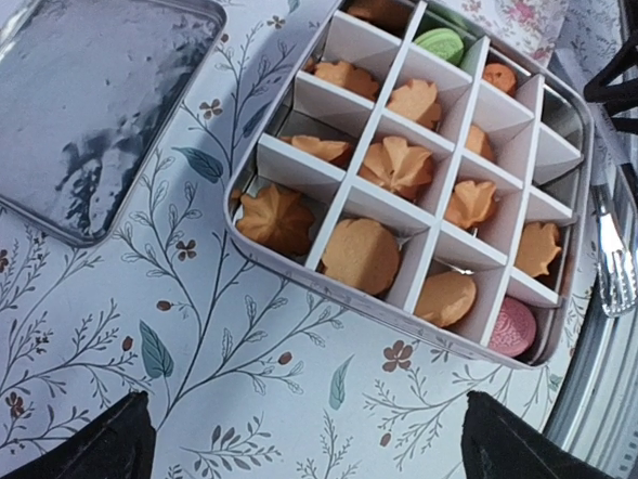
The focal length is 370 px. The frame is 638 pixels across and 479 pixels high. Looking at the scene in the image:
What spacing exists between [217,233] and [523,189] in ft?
0.55

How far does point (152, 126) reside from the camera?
19.9 cm

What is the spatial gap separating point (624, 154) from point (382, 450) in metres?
0.28

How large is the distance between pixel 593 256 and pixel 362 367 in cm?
20.7

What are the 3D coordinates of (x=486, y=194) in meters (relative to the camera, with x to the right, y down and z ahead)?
(0.089, -0.023, 0.181)

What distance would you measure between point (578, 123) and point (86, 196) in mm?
319

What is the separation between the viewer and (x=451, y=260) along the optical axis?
0.19 m

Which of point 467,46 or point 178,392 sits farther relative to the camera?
point 467,46

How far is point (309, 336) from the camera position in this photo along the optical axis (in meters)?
0.20

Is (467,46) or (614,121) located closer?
(467,46)

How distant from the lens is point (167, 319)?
18.5 centimetres

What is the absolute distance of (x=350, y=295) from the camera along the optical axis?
0.16 meters

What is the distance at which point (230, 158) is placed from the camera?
20.6 centimetres

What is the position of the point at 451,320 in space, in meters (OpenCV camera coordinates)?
(0.064, 0.039, 0.169)

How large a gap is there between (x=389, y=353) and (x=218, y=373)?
9.6 cm

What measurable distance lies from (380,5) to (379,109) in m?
0.10

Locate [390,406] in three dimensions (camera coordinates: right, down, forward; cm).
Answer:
(4.2, 9.7, 19.7)

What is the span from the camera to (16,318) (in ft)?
0.55

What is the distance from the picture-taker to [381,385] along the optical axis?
198 mm

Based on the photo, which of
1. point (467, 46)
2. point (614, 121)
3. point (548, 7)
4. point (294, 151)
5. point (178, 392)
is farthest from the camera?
point (548, 7)

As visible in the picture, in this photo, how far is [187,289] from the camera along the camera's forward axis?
19.0 cm

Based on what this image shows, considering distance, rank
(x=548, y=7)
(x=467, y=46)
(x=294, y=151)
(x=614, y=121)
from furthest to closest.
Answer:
(x=548, y=7) → (x=614, y=121) → (x=467, y=46) → (x=294, y=151)

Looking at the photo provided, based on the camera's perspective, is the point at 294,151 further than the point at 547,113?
No
